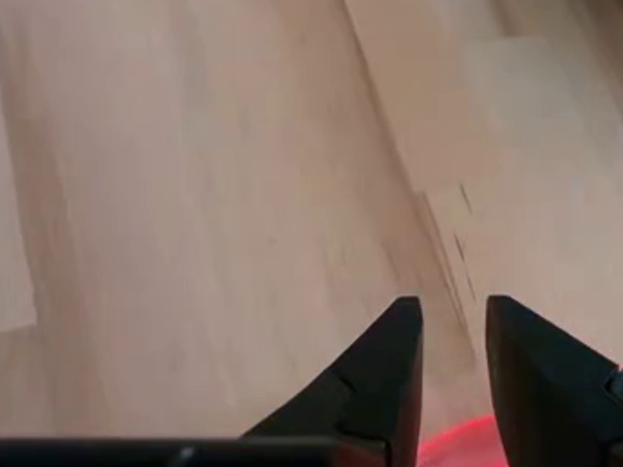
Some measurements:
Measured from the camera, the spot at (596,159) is 24.7 centimetres away.
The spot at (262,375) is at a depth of 20.5 centimetres.
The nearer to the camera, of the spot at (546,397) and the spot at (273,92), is the spot at (546,397).
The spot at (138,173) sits 22.6 centimetres from the camera.
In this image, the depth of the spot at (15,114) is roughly 23.0 centimetres.
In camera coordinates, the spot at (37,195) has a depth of 22.0 centimetres.
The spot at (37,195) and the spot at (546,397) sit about 19.4 centimetres from each other.
